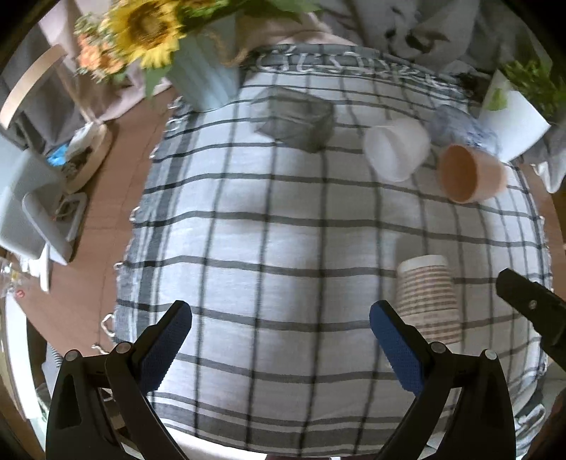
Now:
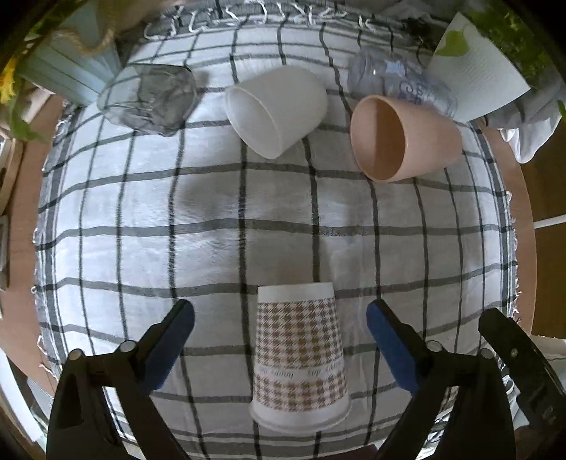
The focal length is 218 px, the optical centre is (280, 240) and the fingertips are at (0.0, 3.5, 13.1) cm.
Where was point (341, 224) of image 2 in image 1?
[439, 231]
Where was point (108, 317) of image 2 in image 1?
[236, 296]
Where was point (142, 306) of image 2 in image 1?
[287, 286]
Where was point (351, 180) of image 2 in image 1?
[441, 202]
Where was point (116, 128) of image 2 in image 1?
[252, 136]
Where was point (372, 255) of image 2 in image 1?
[457, 255]
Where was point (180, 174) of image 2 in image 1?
[328, 182]
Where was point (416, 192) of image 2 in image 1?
[479, 214]
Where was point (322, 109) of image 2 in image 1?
[426, 152]
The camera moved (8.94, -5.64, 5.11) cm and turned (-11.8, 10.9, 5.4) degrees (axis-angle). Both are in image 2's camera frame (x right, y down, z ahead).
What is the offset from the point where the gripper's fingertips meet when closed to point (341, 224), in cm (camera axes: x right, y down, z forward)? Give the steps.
Match in image 1: (439, 231)
Lens distortion: too large to triangulate
Estimated depth: about 17.6 cm
Right of the camera: about 5.1 cm
Down from the camera: about -1.3 cm
Offset = (right, down, depth) - fingertips = (5.1, -1.3, 17.6) - (0.0, 3.5, 13.1) = (5.1, -4.8, 4.5) cm
Would closing now pinch that exact spot? no
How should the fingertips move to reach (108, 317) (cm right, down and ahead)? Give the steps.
Match in image 1: (236, 296)
Lens distortion: too large to triangulate
Estimated depth: about 15.1 cm
Right of the camera: about -16.7 cm
Down from the camera: about 7.5 cm
Offset = (right, down, depth) - fingertips = (-16.7, 7.5, 15.1) - (0.0, 3.5, 13.1) = (-16.7, 4.0, 2.0) cm
Would closing now pinch that exact spot? no
